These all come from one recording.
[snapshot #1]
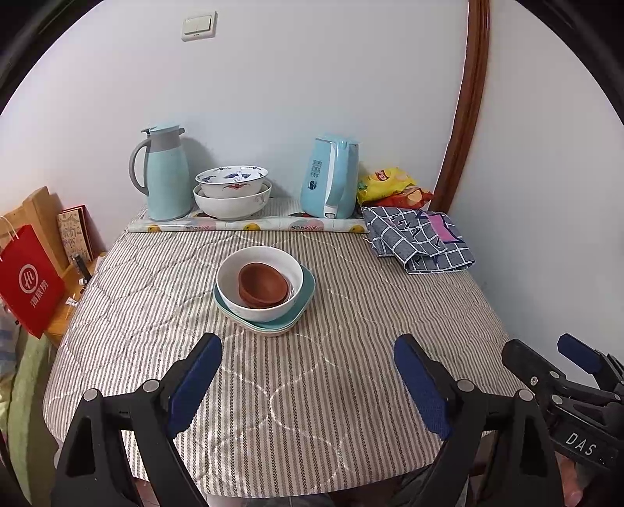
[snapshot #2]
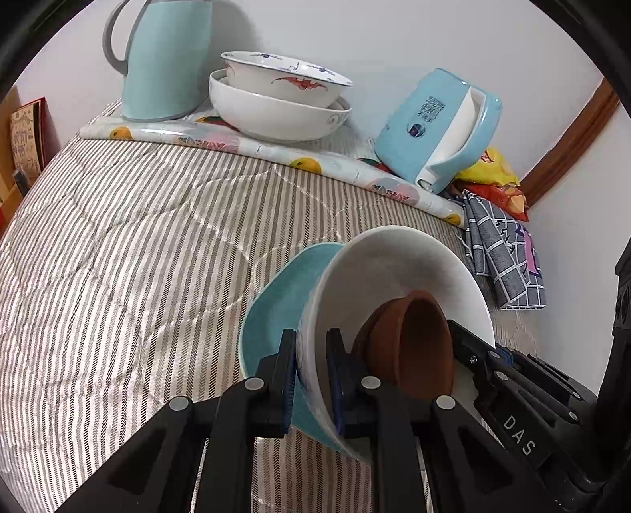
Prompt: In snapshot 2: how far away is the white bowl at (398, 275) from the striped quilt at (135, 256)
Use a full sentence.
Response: Between the striped quilt at (135, 256) and the white bowl at (398, 275), the distance is 202 mm.

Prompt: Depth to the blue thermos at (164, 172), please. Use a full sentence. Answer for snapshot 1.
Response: The blue thermos at (164, 172) appears at a camera distance of 455 mm.

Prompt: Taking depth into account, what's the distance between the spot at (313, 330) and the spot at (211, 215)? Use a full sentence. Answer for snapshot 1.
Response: The 3D distance between the spot at (313, 330) and the spot at (211, 215) comes to 351 mm.

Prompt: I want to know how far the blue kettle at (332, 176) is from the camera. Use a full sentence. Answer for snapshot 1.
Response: Relative to the camera, the blue kettle at (332, 176) sits at a depth of 509 mm.

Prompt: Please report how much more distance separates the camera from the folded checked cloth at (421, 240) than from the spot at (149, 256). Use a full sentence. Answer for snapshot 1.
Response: The folded checked cloth at (421, 240) sits deeper in the scene than the spot at (149, 256), by 90 mm.

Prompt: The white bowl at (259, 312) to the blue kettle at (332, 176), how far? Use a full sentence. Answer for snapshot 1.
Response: The segment joining the white bowl at (259, 312) and the blue kettle at (332, 176) has a length of 360 mm.

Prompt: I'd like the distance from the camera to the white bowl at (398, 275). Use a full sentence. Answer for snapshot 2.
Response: In camera coordinates, the white bowl at (398, 275) has a depth of 142 mm.

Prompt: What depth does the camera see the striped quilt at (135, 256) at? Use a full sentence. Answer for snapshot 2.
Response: Seen from the camera, the striped quilt at (135, 256) lies at a depth of 164 mm.

